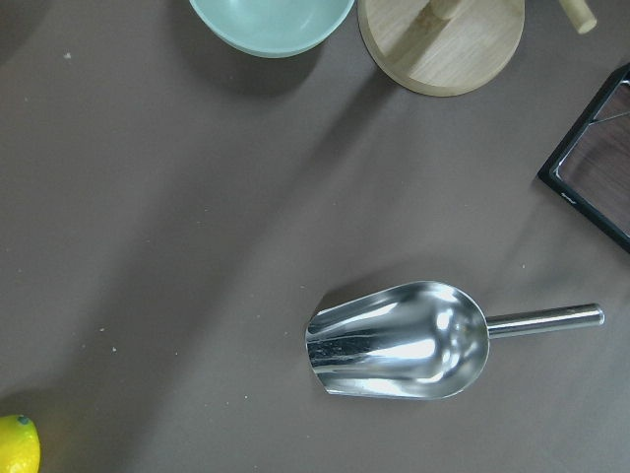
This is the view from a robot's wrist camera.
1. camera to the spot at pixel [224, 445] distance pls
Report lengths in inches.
15.4 inches
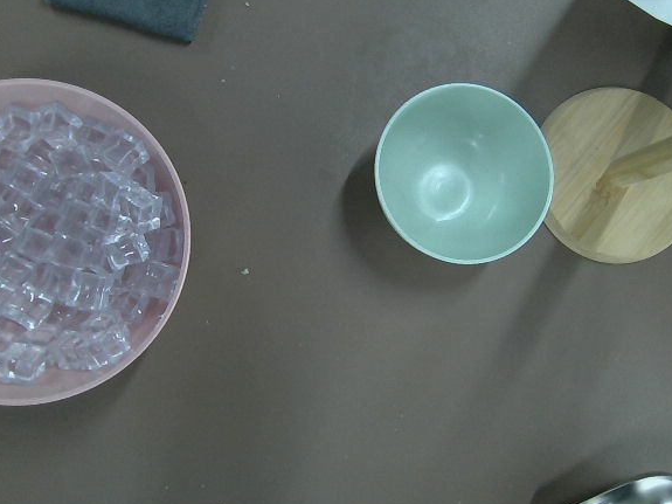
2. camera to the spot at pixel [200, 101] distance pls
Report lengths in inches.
17.3 inches
